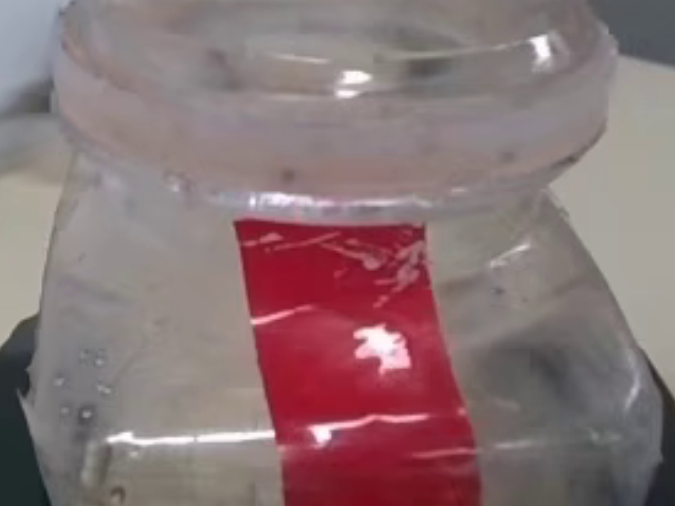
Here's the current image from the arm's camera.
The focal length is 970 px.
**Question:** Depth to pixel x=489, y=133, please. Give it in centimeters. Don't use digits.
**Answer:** six centimetres

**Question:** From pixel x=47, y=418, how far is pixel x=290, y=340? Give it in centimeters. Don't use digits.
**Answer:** two centimetres

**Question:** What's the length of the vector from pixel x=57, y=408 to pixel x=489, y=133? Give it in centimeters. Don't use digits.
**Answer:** three centimetres

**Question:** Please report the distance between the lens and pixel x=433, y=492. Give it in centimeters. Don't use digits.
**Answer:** six centimetres

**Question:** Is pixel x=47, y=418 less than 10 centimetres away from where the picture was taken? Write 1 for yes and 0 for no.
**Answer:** 1

